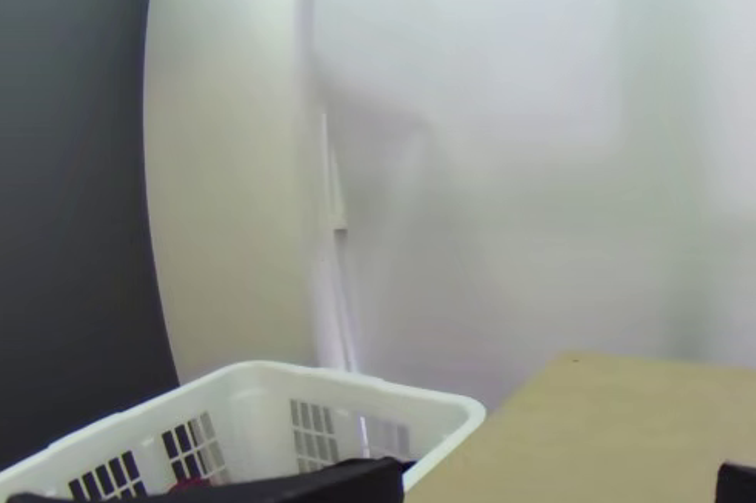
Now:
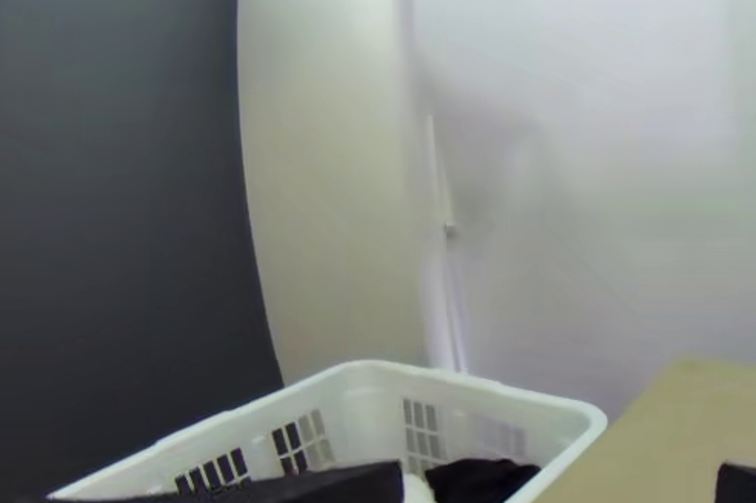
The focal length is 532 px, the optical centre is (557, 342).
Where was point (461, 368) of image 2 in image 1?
[350, 366]
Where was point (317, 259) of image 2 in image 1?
[212, 262]
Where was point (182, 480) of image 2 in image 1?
[76, 485]
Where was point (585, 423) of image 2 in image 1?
[464, 418]
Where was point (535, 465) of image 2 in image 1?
[414, 461]
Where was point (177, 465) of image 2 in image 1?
[70, 469]
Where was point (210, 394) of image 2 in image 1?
[110, 403]
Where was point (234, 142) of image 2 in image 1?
[137, 143]
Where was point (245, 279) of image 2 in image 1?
[144, 284]
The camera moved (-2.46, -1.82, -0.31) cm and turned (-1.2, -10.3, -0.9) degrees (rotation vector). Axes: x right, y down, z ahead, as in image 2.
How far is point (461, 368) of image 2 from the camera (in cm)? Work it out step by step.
Same point in image 1: (350, 366)
Lens distortion: too large to triangulate
Depth ≈ 86.9 cm
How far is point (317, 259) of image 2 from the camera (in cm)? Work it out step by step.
Same point in image 1: (212, 262)
Lens distortion: too large to triangulate
Depth ≈ 95.2 cm
